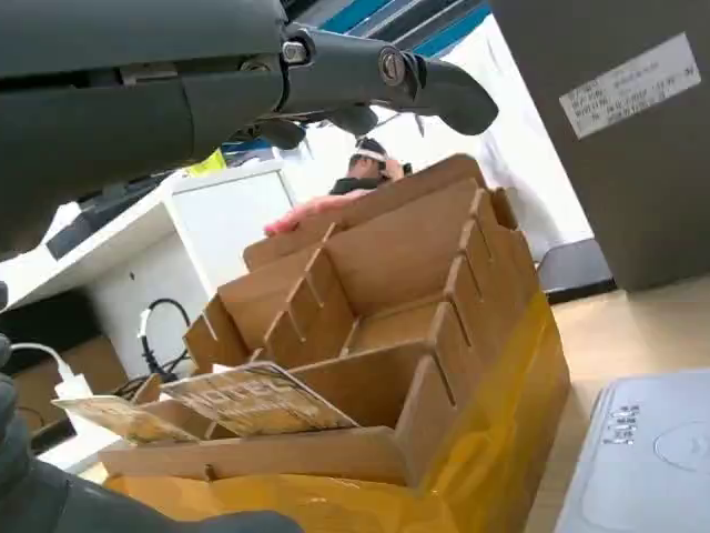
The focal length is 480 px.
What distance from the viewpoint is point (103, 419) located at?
0.660ft

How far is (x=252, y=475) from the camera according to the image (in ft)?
0.579

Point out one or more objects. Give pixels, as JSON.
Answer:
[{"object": "cards", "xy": [257, 400]}]

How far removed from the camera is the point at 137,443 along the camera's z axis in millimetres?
220

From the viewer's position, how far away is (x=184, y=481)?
20.0 centimetres

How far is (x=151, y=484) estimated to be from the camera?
22.0cm

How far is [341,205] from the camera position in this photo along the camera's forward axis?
294 millimetres

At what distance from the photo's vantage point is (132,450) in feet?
0.719

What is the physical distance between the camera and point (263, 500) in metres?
0.175
